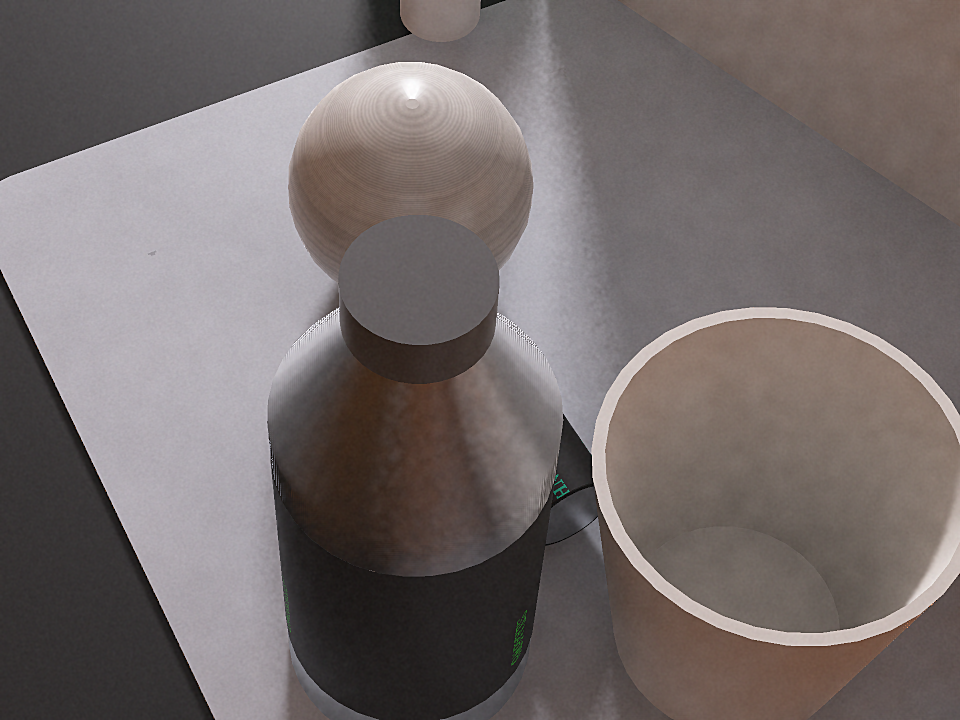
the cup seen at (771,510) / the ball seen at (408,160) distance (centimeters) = 12.9
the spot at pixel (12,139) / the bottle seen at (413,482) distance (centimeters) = 25.0
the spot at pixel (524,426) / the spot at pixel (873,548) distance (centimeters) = 12.7
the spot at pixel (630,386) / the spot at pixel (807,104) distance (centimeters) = 17.8
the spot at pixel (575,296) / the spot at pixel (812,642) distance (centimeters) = 17.0
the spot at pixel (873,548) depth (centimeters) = 46.1
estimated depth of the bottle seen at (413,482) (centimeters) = 36.7
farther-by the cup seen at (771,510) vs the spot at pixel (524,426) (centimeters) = 11.1
